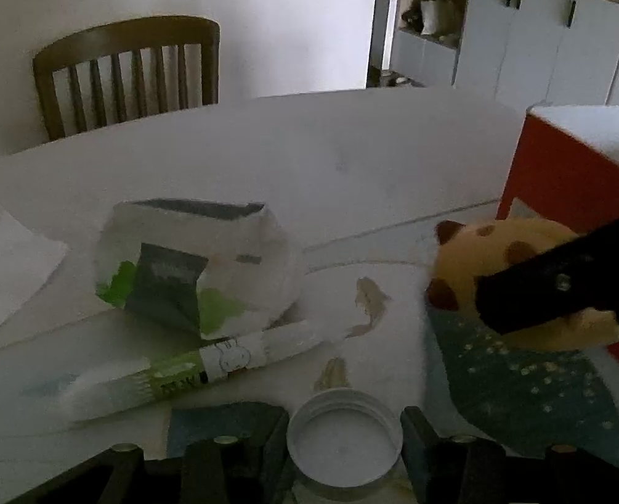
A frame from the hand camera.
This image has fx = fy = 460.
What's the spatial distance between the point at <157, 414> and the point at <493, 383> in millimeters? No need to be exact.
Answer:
approx. 175 mm
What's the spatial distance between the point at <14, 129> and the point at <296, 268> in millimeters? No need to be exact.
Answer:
approx. 1068 mm
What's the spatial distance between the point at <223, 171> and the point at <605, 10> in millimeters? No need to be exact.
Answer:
approx. 2075 mm
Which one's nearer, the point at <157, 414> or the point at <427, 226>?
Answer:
the point at <157, 414>
